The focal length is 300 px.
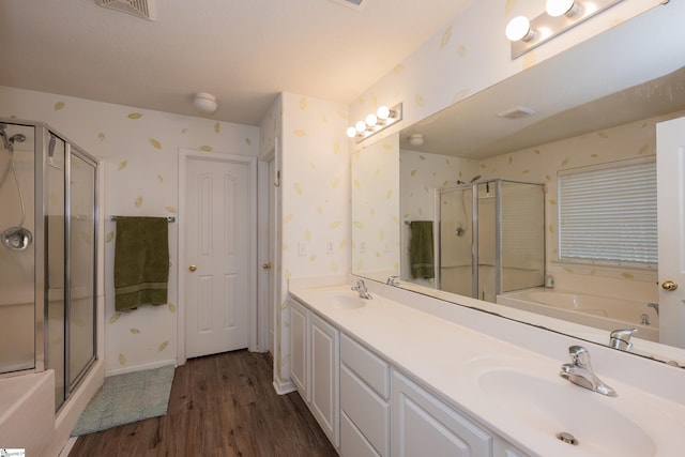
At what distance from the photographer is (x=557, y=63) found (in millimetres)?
1108

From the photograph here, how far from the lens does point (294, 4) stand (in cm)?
144

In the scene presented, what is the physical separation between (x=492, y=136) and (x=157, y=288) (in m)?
2.80

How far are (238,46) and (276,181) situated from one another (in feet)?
3.18

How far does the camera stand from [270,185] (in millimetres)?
3082

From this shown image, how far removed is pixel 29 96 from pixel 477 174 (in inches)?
128

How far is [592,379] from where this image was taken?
0.88m

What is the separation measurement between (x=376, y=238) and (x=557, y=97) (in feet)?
4.48

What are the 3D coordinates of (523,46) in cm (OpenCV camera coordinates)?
(73, -73, 120)

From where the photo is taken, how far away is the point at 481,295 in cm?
142

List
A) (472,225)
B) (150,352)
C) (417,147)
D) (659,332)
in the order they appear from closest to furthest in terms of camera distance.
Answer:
1. (659,332)
2. (472,225)
3. (417,147)
4. (150,352)

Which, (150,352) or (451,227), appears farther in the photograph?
(150,352)

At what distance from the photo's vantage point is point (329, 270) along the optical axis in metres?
2.47

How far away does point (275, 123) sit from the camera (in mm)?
2490

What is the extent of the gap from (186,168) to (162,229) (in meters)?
0.63

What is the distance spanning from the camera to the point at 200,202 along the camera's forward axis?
2.93 m

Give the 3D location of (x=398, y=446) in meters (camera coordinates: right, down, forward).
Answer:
(0.20, 0.80, 1.08)

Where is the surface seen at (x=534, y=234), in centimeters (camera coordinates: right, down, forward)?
(80, 3, 124)

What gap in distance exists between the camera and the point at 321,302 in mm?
1943

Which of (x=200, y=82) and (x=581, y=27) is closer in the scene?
(x=581, y=27)

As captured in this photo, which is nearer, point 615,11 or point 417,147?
point 615,11

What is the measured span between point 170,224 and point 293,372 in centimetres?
174

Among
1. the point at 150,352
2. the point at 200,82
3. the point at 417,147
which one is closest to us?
the point at 417,147
